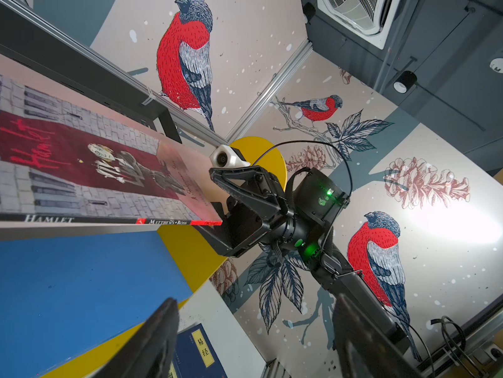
[request] What direction, left or right, puts the gripper in line with the book at (49, 162)? Tell me briefly.
[reply] Confirmed: left.
[request] Could you work out how far sideways the hand needs to shift to line up with the blue board at (47, 297) in centimeters? Tell me briefly.
[reply] Probably 31.3 cm left.
[request] you need to point at the book at (49, 162) - up or down in your camera picture? Answer in a sentence.
[reply] Nudge it up.
